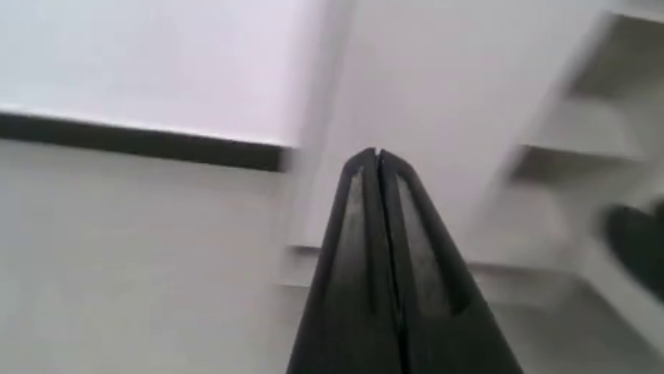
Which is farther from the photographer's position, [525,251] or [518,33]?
[525,251]

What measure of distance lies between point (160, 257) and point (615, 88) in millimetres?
727

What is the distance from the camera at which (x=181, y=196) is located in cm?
85.0

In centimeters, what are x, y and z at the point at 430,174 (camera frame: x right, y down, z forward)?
(11.7, -1.5, 57.9)

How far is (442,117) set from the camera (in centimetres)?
51.4

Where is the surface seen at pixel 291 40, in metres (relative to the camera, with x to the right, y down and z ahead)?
(-0.061, -0.217, 0.720)

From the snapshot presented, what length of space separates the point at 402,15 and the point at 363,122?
0.415ft

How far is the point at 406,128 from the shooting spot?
1.720ft

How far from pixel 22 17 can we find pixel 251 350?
577 millimetres

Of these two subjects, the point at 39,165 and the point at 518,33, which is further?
the point at 39,165

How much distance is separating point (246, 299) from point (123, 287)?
186mm

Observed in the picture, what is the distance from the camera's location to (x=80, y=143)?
846 mm

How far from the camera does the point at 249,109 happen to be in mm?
816

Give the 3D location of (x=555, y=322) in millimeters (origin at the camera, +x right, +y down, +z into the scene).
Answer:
(394, 240, 851)

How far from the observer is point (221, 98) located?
0.796m

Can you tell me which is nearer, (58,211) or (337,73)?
(337,73)

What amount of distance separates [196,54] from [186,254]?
317 millimetres

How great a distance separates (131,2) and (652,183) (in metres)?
0.729

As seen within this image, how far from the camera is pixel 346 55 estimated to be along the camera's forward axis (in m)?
0.450

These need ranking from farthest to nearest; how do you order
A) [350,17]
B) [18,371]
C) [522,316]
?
[522,316]
[18,371]
[350,17]

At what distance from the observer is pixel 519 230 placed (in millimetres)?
766

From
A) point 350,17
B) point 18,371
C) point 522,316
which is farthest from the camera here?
point 522,316

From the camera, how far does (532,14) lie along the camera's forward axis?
1.396 feet
